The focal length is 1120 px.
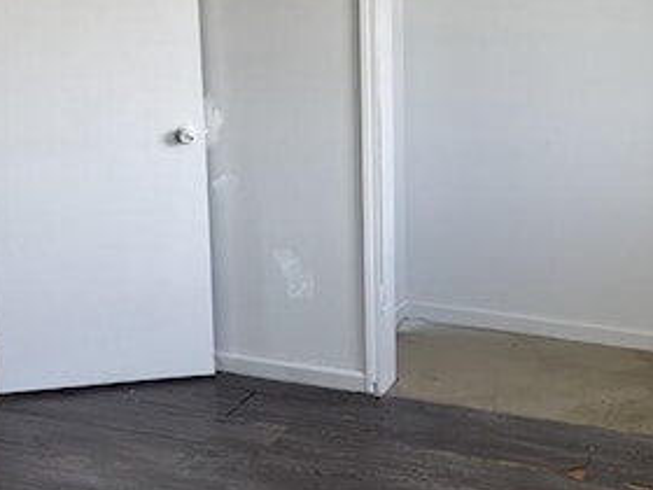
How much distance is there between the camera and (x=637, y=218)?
3973 millimetres

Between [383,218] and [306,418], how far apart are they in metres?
0.69

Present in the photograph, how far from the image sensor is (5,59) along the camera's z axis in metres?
3.57

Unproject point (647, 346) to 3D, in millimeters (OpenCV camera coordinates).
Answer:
(1181, 375, 4088)

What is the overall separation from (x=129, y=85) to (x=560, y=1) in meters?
1.50

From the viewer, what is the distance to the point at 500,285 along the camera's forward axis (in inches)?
168

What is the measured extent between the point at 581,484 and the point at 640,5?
1.62m

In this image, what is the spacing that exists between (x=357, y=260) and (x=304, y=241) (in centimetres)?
20

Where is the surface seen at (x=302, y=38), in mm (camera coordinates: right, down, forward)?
(-78, -662, 3573)

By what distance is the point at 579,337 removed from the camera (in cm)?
419

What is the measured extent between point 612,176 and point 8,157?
2058mm

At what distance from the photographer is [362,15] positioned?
3.45 m

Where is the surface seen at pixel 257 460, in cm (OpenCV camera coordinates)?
(-20, 64, 344)

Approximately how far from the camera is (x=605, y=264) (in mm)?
4076

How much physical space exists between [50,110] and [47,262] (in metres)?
0.51

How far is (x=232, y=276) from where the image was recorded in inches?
156

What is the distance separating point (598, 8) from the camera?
378cm

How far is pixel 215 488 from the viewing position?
3288 millimetres

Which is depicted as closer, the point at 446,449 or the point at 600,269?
the point at 446,449

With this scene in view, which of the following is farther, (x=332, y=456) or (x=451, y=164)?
(x=451, y=164)
